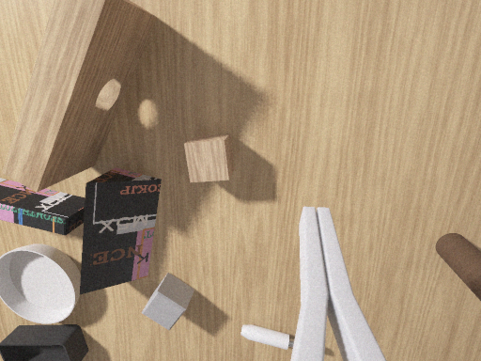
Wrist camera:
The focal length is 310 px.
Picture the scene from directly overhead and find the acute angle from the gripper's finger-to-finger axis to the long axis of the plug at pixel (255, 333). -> 10 deg.
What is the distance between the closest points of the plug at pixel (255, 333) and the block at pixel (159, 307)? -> 2.0 inches.
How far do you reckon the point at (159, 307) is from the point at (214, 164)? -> 4.9 inches.
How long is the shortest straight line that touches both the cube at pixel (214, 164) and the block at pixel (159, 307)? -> 3.7 inches.
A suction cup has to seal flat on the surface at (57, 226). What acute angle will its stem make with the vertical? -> 0 deg.
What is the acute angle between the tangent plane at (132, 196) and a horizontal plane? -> 46 deg.
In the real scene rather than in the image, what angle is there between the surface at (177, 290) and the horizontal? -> 90 deg.
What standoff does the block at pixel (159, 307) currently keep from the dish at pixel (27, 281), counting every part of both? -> 2.4 inches.
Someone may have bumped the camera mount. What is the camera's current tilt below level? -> 71 deg.
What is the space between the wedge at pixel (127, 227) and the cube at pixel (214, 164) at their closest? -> 1.2 inches.
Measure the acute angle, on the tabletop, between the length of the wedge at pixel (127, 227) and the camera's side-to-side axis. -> 77 deg.
